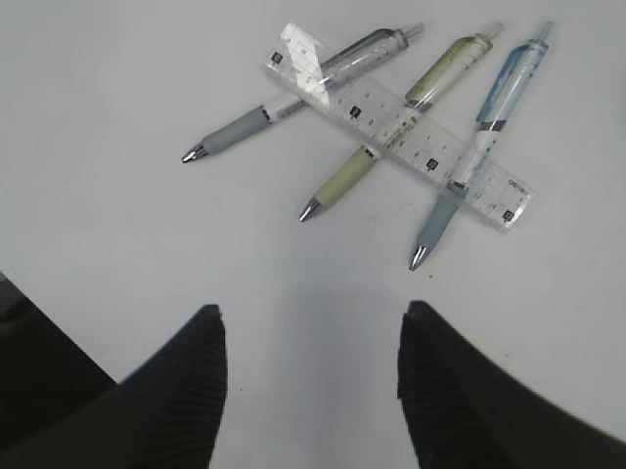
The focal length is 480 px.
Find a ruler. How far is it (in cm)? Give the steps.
Location: (427, 154)
Edge pixels: (275, 46), (520, 215)
Size in pixels = sqrt((520 - 275)^2 + (215 - 46)^2) = 298 px
True size ≈ 16.4 cm
Distance from the camera = focal length * true size / size in pixels = 480 * 16.4 / 298 = 26.4 cm
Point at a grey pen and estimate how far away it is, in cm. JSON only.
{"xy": [256, 122], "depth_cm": 26.6}
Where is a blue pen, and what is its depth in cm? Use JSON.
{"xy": [442, 210], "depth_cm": 26.8}
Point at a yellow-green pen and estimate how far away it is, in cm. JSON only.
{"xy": [344, 174], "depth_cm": 26.8}
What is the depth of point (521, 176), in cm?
27.2
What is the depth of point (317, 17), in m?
0.263
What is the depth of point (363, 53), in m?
0.257
